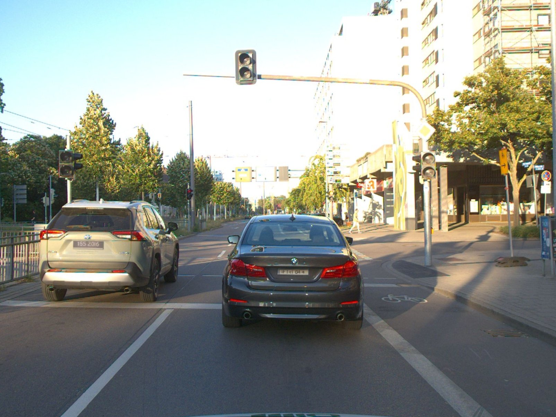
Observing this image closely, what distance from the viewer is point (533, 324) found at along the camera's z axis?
744 centimetres

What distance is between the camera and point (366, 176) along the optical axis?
62.6m

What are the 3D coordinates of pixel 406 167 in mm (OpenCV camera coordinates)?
(9383, -2868, 41070)

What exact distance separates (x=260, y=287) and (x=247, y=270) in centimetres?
25

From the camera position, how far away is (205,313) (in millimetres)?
8331

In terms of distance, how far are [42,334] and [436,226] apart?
35572mm

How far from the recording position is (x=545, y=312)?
795 cm

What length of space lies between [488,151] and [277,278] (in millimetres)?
33209

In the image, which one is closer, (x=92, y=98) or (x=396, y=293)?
(x=396, y=293)

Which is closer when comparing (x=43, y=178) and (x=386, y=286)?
(x=386, y=286)

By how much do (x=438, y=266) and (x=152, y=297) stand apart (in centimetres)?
878

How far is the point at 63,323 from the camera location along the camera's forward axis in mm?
7617

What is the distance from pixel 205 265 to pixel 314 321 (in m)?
9.16

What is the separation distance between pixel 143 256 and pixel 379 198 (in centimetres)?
5547

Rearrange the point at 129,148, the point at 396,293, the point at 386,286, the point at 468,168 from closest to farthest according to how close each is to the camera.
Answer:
1. the point at 396,293
2. the point at 386,286
3. the point at 129,148
4. the point at 468,168

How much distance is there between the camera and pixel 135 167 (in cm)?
3383

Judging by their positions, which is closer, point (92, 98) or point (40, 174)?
point (92, 98)

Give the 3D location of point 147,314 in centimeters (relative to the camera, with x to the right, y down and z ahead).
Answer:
(-193, 148, 823)

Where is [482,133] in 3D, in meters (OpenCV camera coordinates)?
(11.71, -4.10, 32.39)

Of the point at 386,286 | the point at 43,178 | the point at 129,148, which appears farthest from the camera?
the point at 43,178

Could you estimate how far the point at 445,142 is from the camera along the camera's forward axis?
35.3 m

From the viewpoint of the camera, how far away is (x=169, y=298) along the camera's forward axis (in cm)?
977

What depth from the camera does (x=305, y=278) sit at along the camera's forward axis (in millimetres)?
6490
